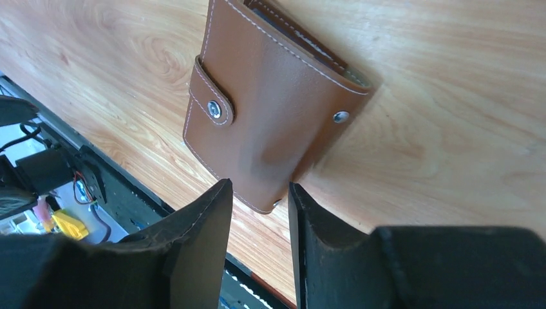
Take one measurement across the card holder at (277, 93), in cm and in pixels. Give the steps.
Physical span ≈ 7.8 cm
Edges: (201, 54), (321, 153)
Span in the image = √((321 - 201)² + (153 - 54)²) = 156 px
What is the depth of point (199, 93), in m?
0.150
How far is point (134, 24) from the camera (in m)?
0.194
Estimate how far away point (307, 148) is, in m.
0.128
